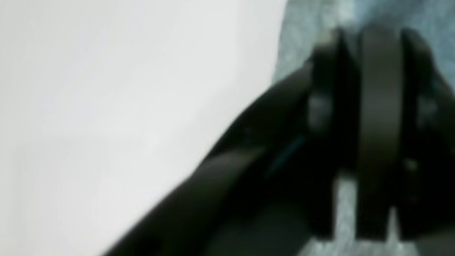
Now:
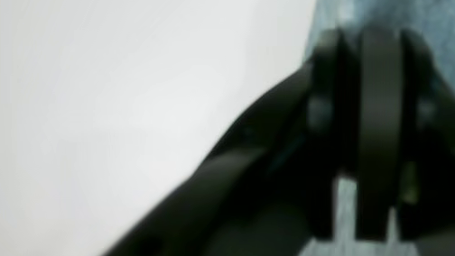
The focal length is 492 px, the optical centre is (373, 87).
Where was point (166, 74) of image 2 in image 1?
[78, 211]
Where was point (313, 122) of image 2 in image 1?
on the gripper
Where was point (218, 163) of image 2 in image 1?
on the gripper
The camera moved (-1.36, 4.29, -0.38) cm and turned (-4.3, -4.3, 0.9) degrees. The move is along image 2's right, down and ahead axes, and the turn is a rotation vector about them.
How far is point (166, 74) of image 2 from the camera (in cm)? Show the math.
In image 1: (78, 211)
Lens distortion: small
Corrected for the turn = (78, 211) rotated by (4.3, 4.3, -0.9) degrees = (132, 172)
Shift in y = 172 − 74 = 98 px
Pixels from centre = 172 − 87 = 85 px
Depth = (focal length × move down − pixels from centre × move ahead) ÷ shift = (492 × 4.29 − 85 × (-0.38)) ÷ 98 = (2110.68 − (-32.3)) ÷ 98 = 2142.98 ÷ 98 = 21.9 cm
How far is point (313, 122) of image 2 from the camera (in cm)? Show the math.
In image 1: it moves with the camera, so can't triangulate
Estimated depth ≈ 9.3 cm
